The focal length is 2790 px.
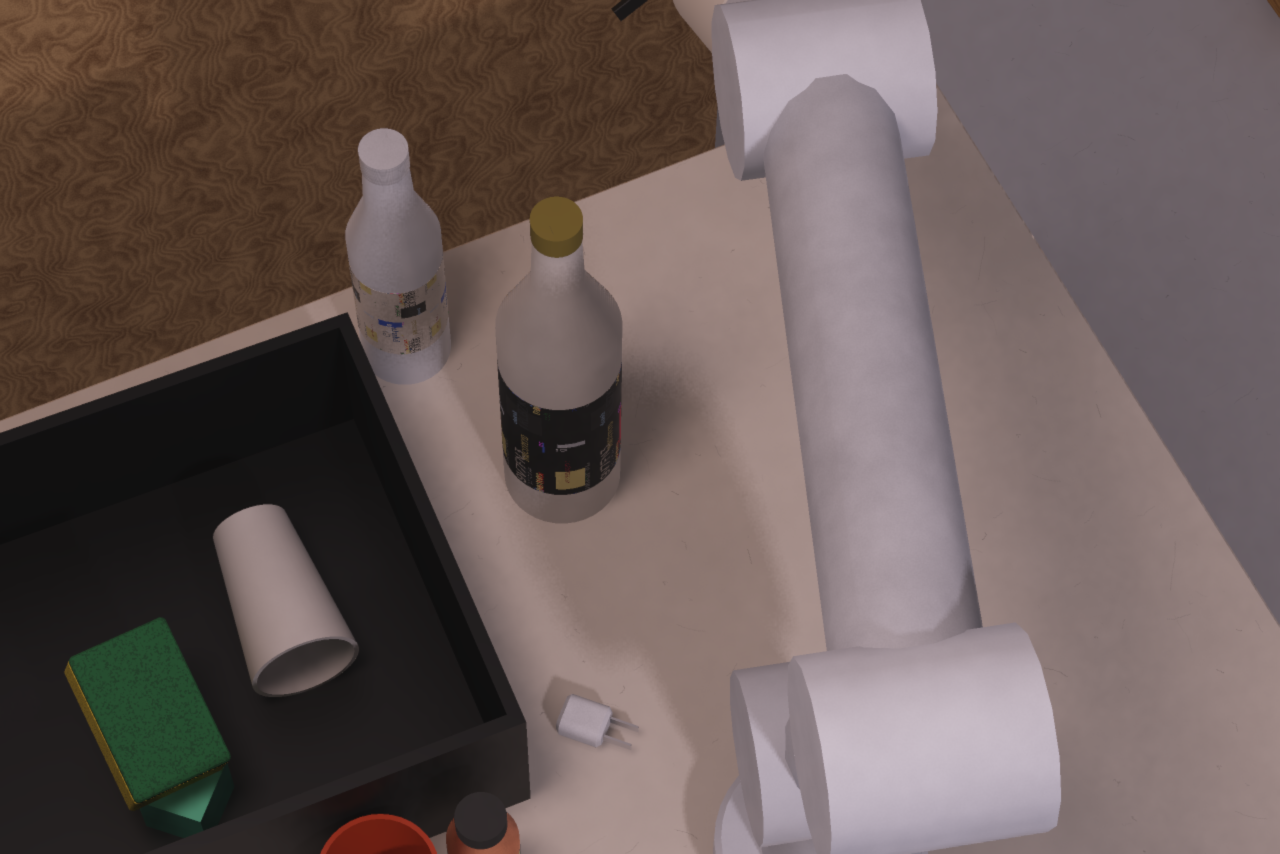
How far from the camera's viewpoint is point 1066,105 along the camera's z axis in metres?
2.77

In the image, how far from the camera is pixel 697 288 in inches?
74.78

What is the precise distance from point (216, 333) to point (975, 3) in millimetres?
866

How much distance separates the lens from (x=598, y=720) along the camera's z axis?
1725mm

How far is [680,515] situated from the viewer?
1815mm

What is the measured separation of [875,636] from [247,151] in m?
1.13

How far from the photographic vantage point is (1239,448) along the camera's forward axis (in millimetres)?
2584

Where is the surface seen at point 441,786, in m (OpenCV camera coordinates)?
(-0.117, 0.211, 1.644)

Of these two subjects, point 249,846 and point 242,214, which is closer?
point 249,846

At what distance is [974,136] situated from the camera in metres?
2.75

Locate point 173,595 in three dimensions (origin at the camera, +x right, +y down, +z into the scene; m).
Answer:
(-0.297, 0.107, 1.779)

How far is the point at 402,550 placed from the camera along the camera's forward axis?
179.7cm

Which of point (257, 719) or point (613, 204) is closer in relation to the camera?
point (257, 719)

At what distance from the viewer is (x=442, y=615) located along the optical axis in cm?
175.0

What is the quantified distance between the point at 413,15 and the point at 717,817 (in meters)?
0.82

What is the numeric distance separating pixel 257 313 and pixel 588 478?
2.623ft

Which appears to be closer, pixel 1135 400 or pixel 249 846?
pixel 249 846
